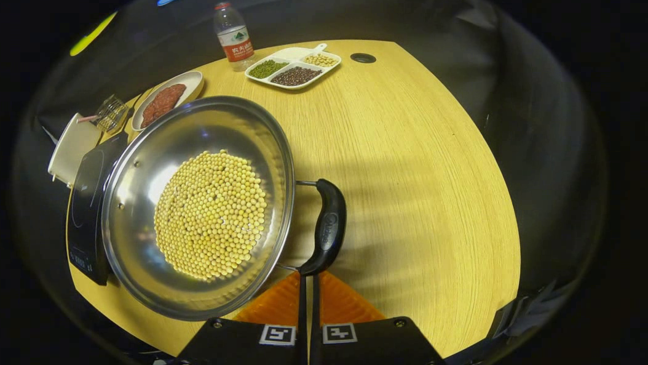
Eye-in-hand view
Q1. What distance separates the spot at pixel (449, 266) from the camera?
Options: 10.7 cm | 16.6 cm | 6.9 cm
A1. 16.6 cm

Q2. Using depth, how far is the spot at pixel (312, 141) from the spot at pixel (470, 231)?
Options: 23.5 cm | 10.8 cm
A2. 23.5 cm

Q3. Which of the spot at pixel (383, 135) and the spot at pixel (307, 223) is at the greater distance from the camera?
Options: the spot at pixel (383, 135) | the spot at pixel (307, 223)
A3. the spot at pixel (383, 135)

